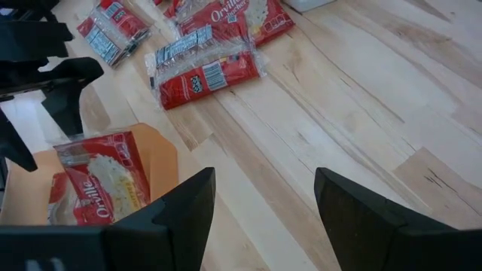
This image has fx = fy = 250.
Question: distance from camera to the packet at 99,159? Roughly is fine. Spell it out.
Answer: Twenty-eight centimetres

Question: Relative to where the hand is now, is the packet at 99,159 left or right?
Answer: Left

